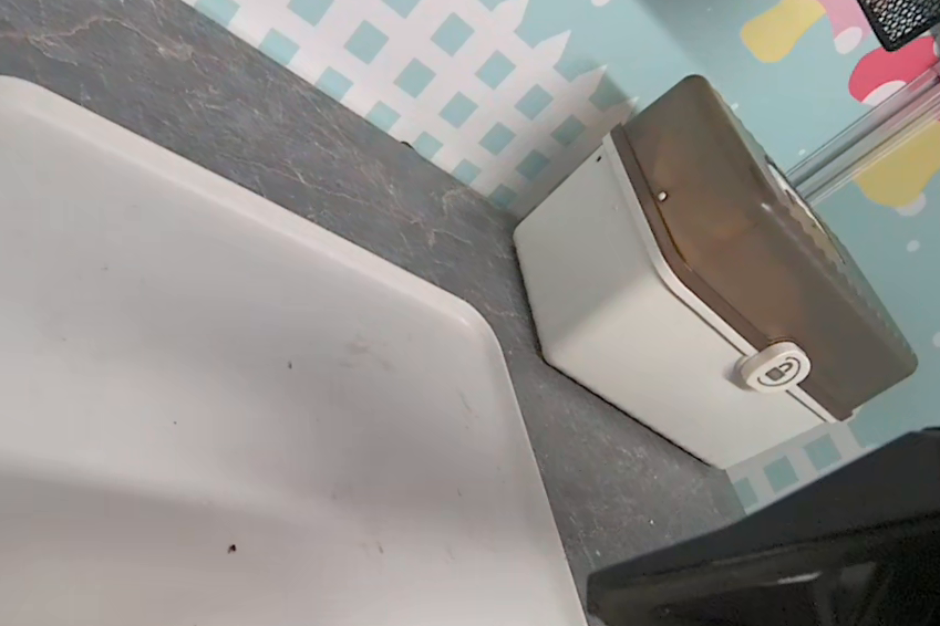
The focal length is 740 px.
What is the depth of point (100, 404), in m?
0.311
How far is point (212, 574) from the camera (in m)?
0.306
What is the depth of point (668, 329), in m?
0.607
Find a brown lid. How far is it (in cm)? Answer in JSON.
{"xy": [753, 254], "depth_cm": 56.4}
